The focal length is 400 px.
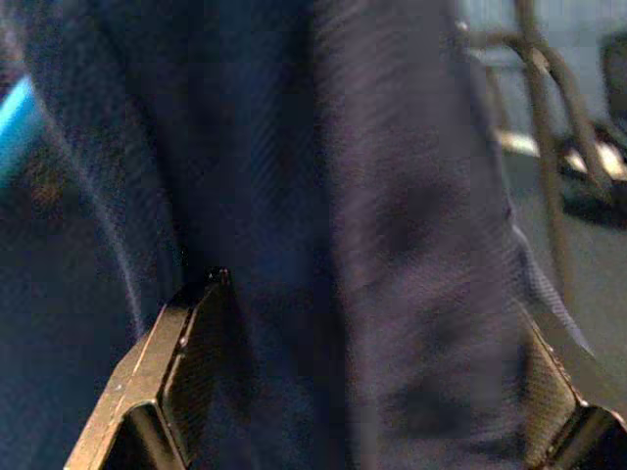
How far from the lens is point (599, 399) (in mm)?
64

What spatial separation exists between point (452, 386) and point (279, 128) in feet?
0.21

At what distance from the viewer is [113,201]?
8.1 centimetres

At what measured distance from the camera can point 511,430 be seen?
3.13 inches

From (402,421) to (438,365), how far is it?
16 millimetres

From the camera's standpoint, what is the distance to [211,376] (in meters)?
0.09

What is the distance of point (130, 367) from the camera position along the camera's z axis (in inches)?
2.79

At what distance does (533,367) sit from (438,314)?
0.067 ft

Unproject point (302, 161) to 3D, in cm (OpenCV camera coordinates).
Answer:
(-0.2, -1.4, 8.2)

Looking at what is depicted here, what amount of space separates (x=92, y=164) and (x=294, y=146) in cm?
4.0

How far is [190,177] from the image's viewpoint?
0.09 m

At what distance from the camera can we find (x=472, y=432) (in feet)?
0.27

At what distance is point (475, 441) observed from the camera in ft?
0.27

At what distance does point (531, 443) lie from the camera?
0.08 metres

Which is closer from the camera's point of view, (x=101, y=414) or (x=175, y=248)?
(x=101, y=414)

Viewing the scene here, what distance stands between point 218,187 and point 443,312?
54 millimetres

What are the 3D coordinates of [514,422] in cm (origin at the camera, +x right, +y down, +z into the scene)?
(4.1, 4.0, 7.9)

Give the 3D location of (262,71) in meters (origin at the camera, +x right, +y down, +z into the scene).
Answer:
(-0.010, -0.030, 0.075)
